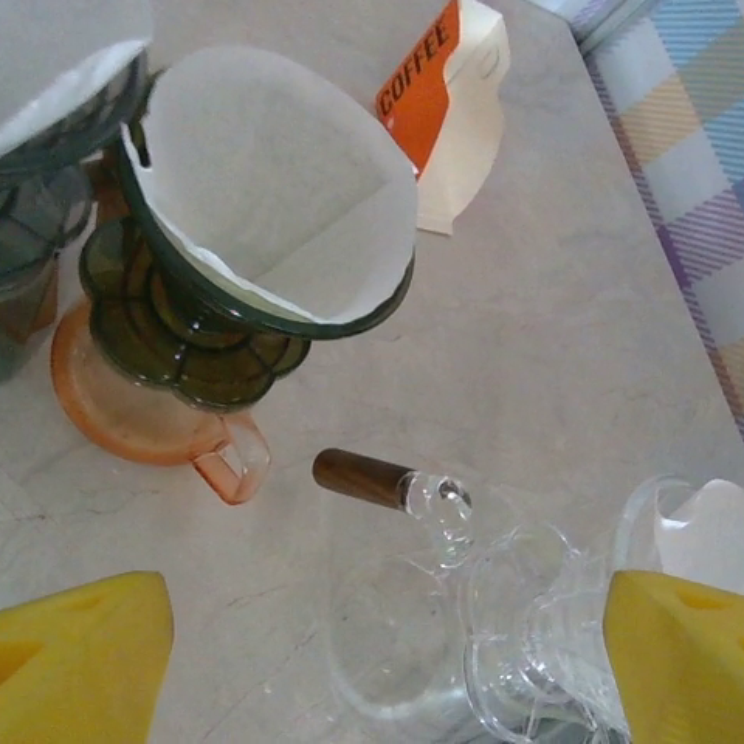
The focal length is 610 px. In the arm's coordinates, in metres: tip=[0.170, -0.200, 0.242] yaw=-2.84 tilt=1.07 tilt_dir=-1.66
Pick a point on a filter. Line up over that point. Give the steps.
Filter: at (726, 535)
Where the gripper would land: (81, 665)
Offset right in the image ~ 0.148 m
Offset up in the image ~ 0.032 m
Image right, in the arm's axes = (cos(yaw), sin(yaw)) = (cos(-2.84), sin(-2.84)) = (-0.955, -0.297)
Image up, in the arm's axes = (-sin(yaw), cos(yaw)) = (0.297, -0.955)
Move = offset right * image right + offset up * image up = 0.148 * (-0.955, -0.297) + 0.032 * (0.297, -0.955) = (-0.132, -0.075) m
Target = tip + move = (0.170, -0.200) + (-0.132, -0.075) = (0.038, -0.275) m
Distance to move = sqrt((-0.132)**2 + (-0.075)**2) = 0.152 m
Lined up before moving (within 0.02 m)? 0.152 >= 0.02, so no
